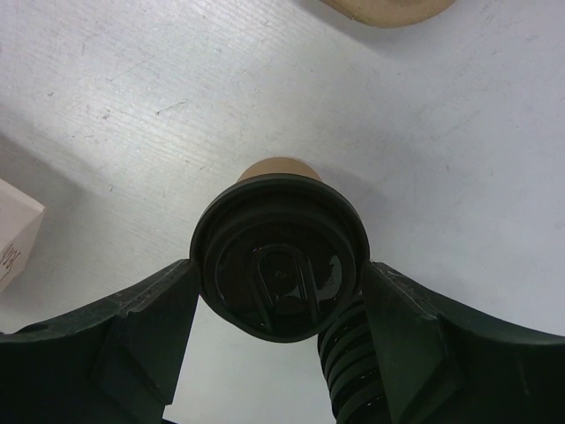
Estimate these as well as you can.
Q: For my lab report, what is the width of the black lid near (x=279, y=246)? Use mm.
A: 79 millimeters
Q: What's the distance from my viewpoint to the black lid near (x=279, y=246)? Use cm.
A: 15.0 centimeters
